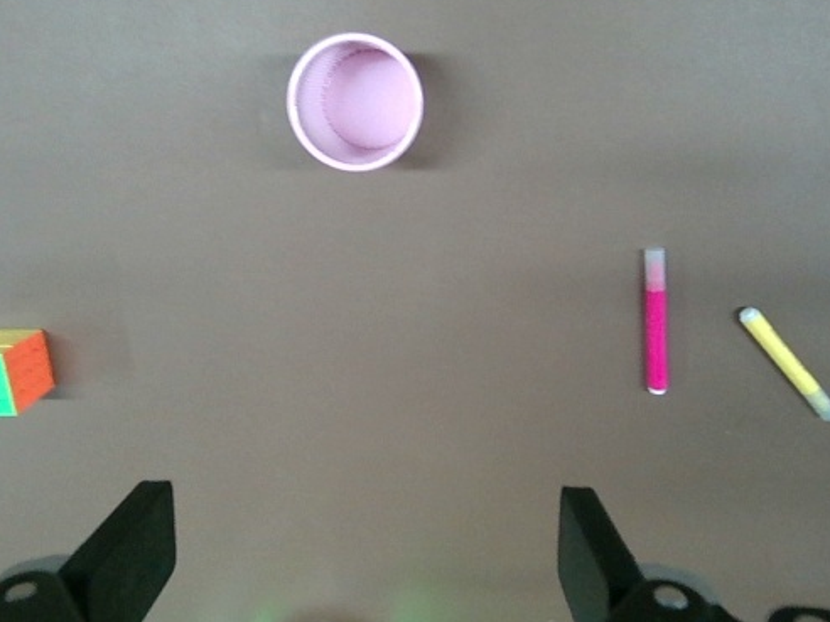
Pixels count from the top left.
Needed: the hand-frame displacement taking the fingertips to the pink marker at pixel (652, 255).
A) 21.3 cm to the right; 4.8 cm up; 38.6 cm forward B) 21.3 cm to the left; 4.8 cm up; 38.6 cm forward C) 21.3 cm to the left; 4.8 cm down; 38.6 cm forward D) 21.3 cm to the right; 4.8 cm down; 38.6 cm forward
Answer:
A
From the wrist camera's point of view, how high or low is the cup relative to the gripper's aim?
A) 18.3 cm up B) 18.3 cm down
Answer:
A
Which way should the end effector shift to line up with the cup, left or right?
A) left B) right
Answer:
A
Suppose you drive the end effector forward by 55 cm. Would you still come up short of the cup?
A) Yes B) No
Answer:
B
